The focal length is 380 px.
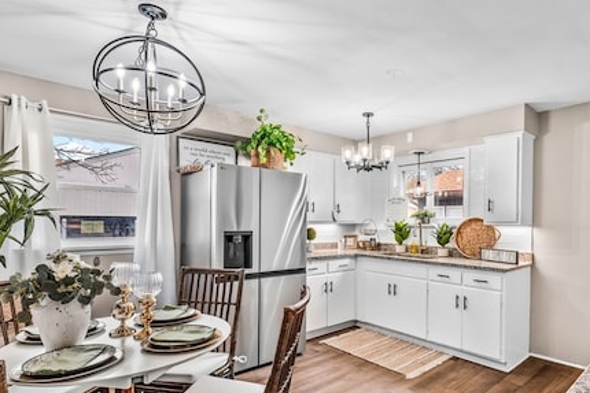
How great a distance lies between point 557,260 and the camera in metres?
3.21

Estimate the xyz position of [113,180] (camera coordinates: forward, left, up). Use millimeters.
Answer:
(3646, 1577, 130)

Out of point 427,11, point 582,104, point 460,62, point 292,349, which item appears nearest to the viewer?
point 292,349

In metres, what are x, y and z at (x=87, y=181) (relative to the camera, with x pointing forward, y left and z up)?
(3.53, 1.74, 0.11)

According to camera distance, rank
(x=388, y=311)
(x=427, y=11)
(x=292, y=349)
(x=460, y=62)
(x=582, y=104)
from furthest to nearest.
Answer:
(x=388, y=311), (x=582, y=104), (x=460, y=62), (x=427, y=11), (x=292, y=349)

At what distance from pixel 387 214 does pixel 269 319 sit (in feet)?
7.01

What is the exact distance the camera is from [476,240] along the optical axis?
3771mm

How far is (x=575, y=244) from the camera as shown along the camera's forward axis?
3085mm

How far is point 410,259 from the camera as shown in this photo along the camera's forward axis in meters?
3.82

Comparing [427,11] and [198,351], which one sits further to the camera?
[427,11]

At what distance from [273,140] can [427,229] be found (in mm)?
2149

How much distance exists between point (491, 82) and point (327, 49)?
1.38 metres

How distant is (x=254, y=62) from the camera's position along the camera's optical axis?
9.01 feet

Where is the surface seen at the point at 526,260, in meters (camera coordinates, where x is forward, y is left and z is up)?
(3.40, -2.30, -0.64)

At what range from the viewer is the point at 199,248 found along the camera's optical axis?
136 inches

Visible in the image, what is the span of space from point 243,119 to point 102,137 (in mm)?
1262

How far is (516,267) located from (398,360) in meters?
1.40

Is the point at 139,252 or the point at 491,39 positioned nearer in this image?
the point at 491,39

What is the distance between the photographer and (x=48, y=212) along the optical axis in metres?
2.92

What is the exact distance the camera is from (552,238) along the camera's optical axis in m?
3.26

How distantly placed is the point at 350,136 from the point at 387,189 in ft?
2.81

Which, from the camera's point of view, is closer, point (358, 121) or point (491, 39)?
point (491, 39)

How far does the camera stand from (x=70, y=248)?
11.0 ft
